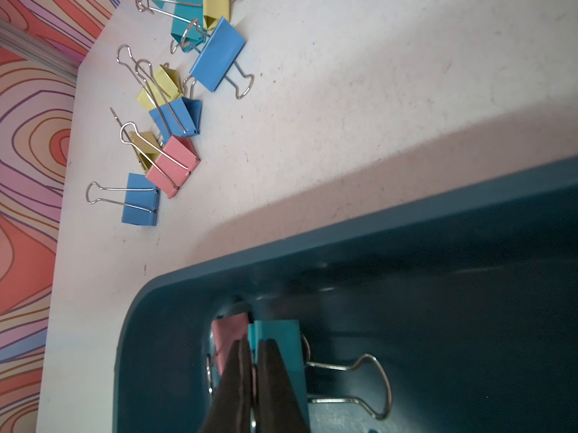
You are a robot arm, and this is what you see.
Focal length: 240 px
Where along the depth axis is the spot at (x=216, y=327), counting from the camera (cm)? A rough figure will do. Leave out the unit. 15
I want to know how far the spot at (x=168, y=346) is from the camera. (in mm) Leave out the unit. 158
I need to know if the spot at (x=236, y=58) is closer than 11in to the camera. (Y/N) Y
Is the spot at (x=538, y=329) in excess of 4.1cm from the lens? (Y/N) Y
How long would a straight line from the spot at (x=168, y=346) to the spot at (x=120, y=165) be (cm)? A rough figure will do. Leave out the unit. 27
